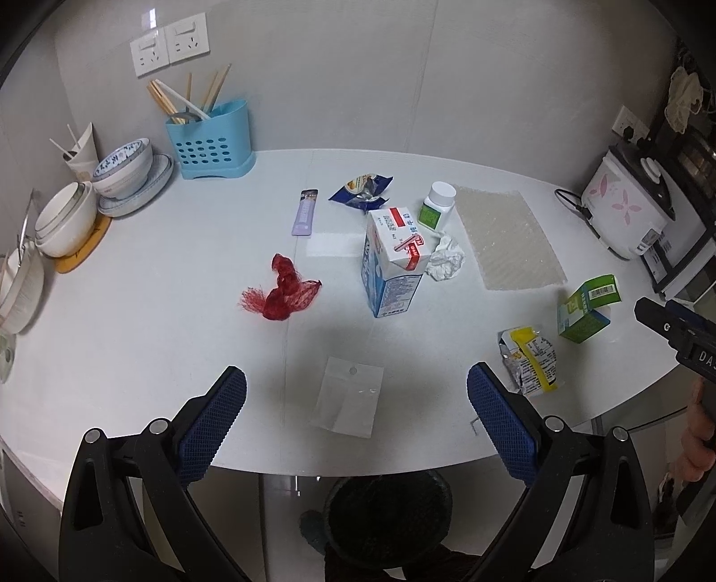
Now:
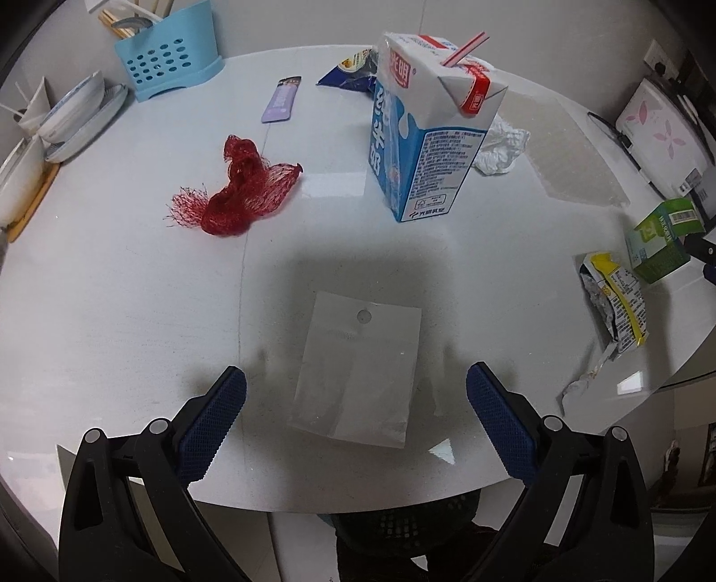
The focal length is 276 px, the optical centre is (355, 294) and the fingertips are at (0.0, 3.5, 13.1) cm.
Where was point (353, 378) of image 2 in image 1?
[345, 401]
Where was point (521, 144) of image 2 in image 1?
[458, 263]
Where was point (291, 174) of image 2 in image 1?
[315, 287]
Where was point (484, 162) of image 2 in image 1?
[435, 273]
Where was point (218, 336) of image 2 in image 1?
[268, 382]
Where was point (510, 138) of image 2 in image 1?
[451, 260]
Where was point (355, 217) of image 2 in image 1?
[351, 313]
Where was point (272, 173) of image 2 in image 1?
[304, 285]
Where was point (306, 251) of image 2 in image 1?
[323, 332]
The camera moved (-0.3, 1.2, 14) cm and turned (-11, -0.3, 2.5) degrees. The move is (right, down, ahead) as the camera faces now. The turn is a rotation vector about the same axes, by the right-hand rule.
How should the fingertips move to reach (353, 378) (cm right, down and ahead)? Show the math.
In image 1: (345, 401)
Lens distortion: too large to triangulate
Estimated depth ≈ 14.3 cm
Right of the camera = (x − centre x) × depth ÷ focal length = (353 − 355) × 14.3 ÷ 276 = -0.1 cm
Down from the camera = (y − centre y) × depth ÷ focal length = (378 − 294) × 14.3 ÷ 276 = 4.4 cm
From the fingertips = (right, down, depth) − fingertips = (-0.1, 4.4, 14.3) − (0.0, 3.5, 13.1) = (-0.1, 0.9, 1.2) cm
Between the fingers? maybe
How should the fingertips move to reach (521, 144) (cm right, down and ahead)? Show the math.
In image 1: (458, 263)
Lens distortion: too large to triangulate
Estimated depth ≈ 15.7 cm
Right of the camera ≈ 12.5 cm
Down from the camera ≈ -11.2 cm
From the fingertips = (right, down, depth) − fingertips = (12.5, -11.2, 15.7) − (0.0, 3.5, 13.1) = (12.5, -14.7, 2.6) cm
Between the fingers? no
